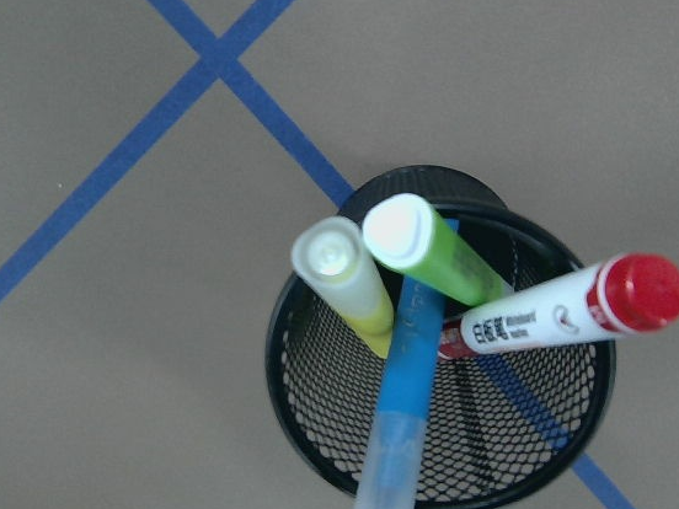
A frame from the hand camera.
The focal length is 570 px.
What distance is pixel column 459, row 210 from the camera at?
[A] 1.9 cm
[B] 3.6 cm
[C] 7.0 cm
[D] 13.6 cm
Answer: D
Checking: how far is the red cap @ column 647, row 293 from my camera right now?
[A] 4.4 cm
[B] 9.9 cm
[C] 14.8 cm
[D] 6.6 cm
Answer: B
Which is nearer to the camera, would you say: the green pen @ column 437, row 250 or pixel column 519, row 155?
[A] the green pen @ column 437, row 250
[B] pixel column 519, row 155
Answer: A
